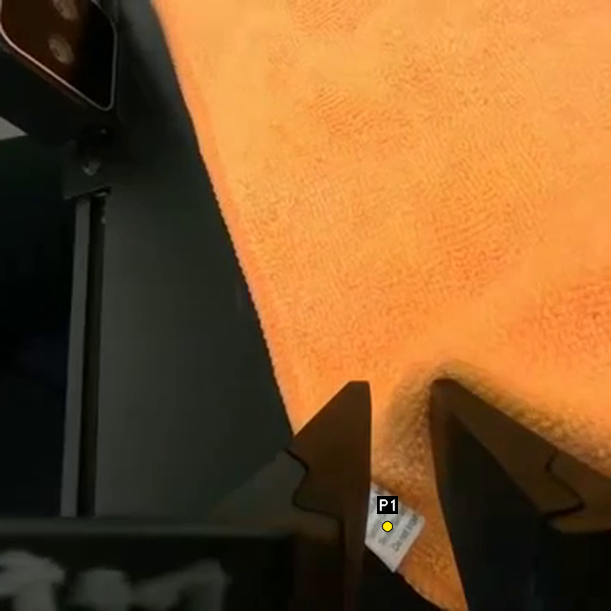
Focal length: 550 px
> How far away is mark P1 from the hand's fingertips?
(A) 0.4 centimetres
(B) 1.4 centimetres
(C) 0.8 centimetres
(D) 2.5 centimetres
D
